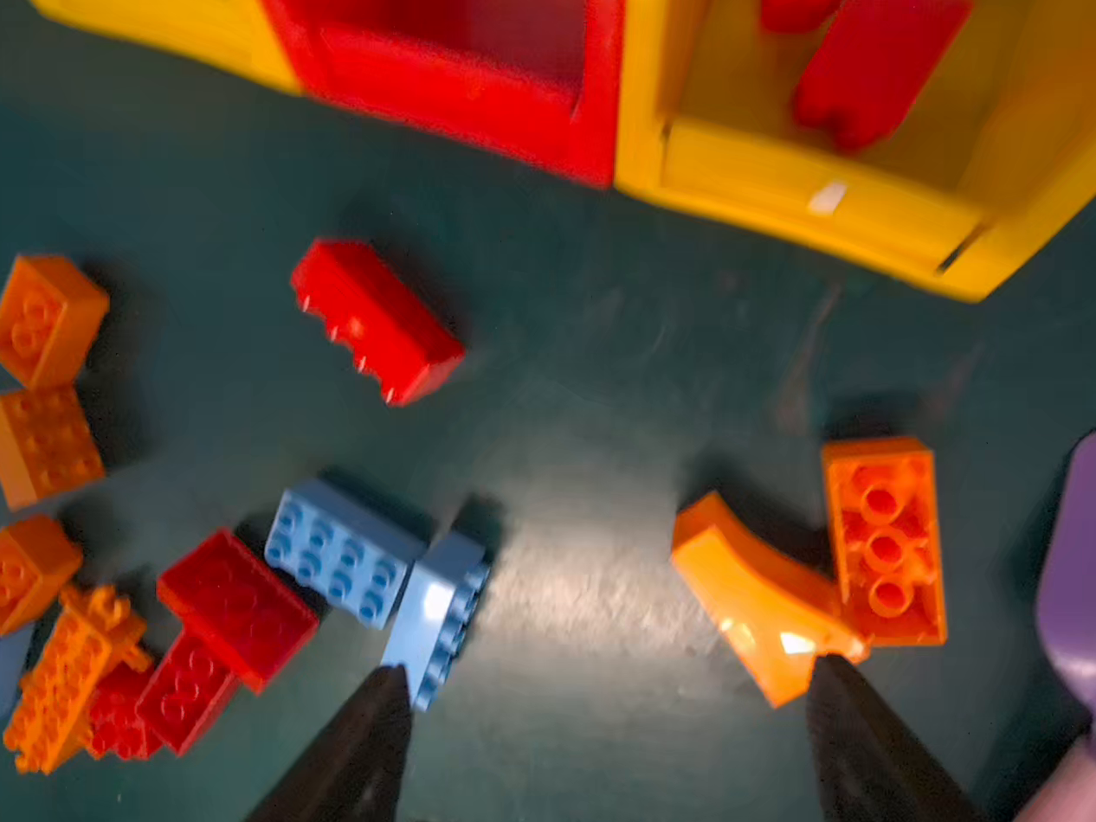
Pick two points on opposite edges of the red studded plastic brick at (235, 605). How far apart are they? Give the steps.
Physical size ≈ 6.5 cm
Endpoints: (185, 557), (290, 658)
Size in pixels = √((290 - 185)² + (658 - 557)²) = 146 px
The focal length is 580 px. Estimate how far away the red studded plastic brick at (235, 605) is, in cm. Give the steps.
Distance = focal length · physical size / size in pixels = 580 · 6.5 / 146 = 25.8 cm
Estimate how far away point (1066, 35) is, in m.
0.15
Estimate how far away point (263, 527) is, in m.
0.28
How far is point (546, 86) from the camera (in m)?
0.17
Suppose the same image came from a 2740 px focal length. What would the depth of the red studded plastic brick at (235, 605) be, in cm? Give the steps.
Distance = focal length · physical size / size in pixels = 2740 · 6.5 / 146 = 122.0 cm
